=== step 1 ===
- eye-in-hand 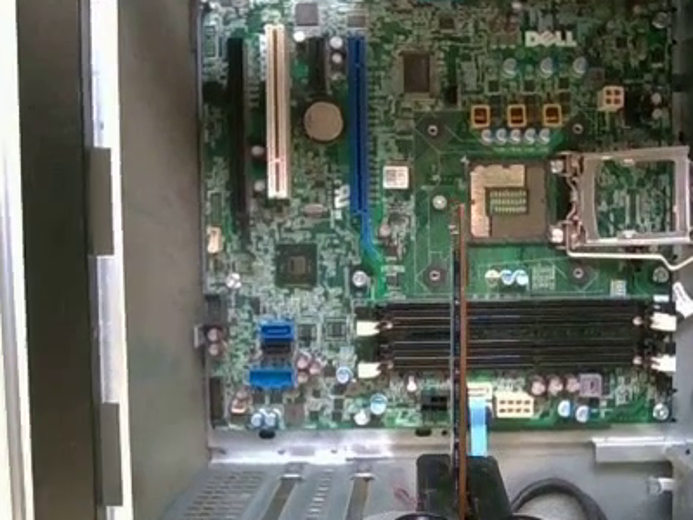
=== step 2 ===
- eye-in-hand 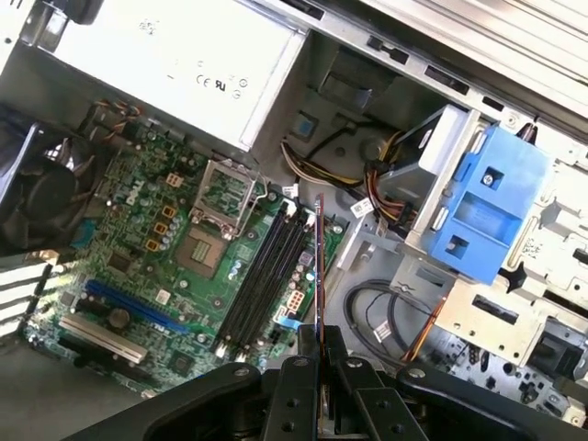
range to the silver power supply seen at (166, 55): 212 millimetres
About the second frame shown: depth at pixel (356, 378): 105 millimetres
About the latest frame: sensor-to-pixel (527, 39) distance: 195 millimetres
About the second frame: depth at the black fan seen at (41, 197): 251 millimetres
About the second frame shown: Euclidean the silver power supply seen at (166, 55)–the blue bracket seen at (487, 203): 204 millimetres
